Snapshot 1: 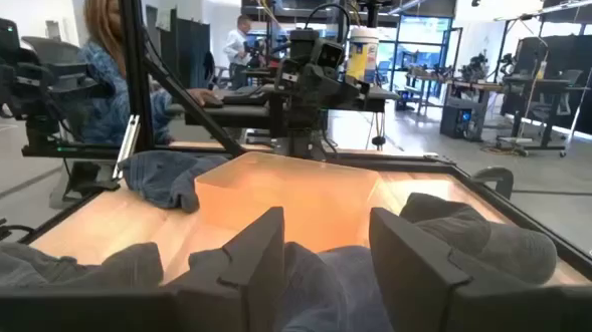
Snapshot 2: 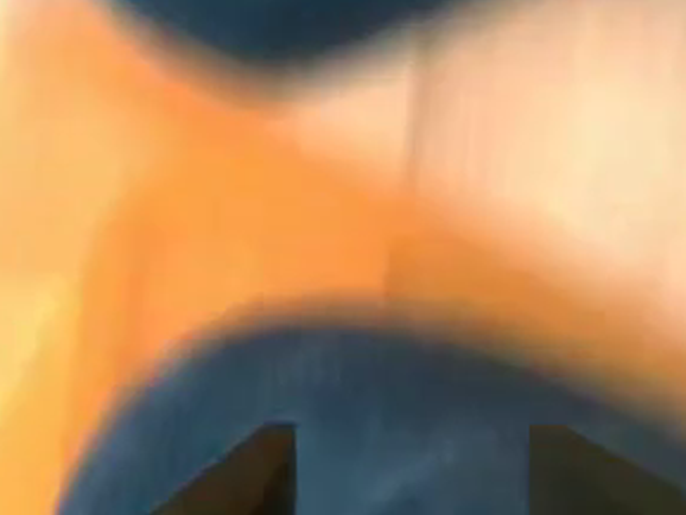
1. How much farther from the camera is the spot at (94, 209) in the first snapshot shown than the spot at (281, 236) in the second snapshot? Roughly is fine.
32 centimeters.
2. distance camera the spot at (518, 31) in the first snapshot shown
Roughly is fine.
Approx. 476 centimeters.
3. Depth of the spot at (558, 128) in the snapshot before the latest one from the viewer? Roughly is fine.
Approx. 471 centimeters.
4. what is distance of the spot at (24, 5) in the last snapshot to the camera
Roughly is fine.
Approx. 26 centimeters.
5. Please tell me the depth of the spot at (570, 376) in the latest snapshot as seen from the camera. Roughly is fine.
Approx. 21 centimeters.
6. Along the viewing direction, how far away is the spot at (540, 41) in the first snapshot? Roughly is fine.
Approx. 412 centimeters.
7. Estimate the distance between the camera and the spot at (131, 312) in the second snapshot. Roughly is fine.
Approx. 23 centimeters.
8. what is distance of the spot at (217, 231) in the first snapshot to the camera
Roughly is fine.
Approx. 49 centimeters.
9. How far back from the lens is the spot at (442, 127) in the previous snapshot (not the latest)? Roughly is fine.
Approx. 508 centimeters.
